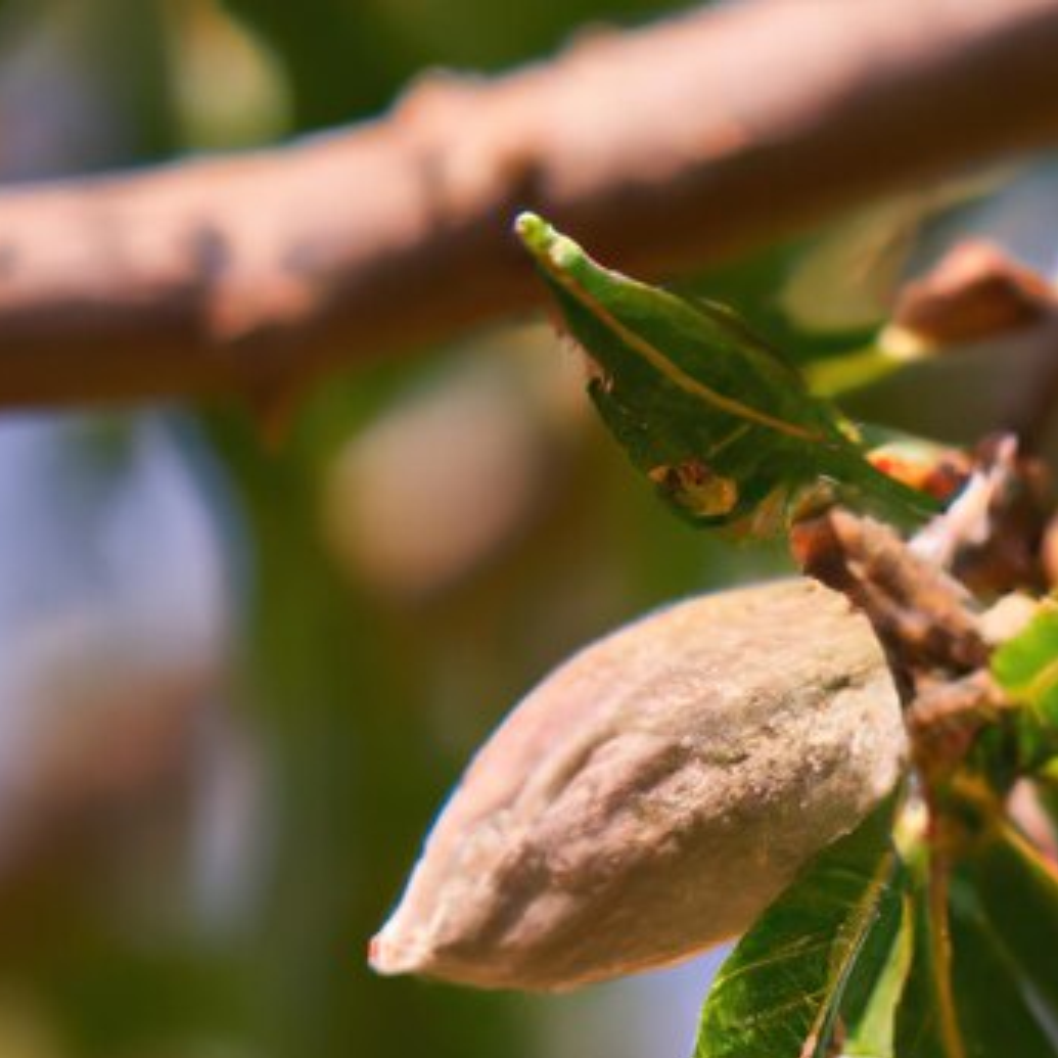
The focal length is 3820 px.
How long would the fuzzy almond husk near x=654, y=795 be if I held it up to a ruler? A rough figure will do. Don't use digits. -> Thirty-seven millimetres.
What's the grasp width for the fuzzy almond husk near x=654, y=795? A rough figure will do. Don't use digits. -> Twenty millimetres.
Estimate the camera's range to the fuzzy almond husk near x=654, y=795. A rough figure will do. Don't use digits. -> Two hundred thirty-six millimetres.
